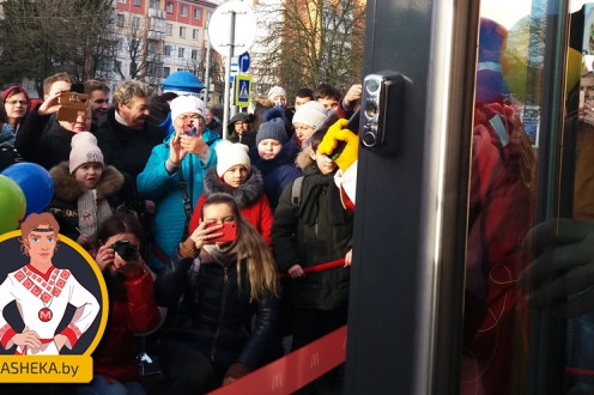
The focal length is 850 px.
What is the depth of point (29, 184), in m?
3.807
